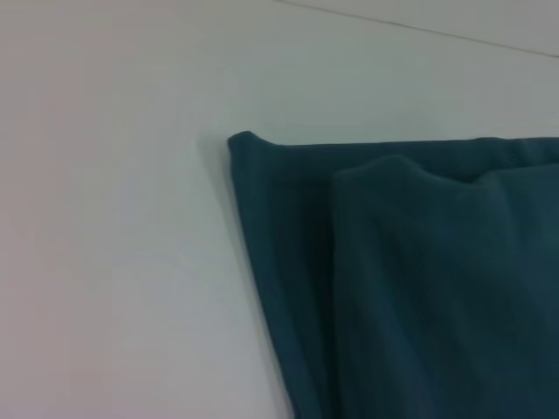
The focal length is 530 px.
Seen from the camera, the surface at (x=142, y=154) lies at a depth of 229 mm.
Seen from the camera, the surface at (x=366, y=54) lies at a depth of 321 mm.
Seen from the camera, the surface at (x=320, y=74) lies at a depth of 297 mm.
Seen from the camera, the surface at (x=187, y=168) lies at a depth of 233 mm.
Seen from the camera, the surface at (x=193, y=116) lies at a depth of 249 mm.
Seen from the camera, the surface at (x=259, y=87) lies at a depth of 274 mm.
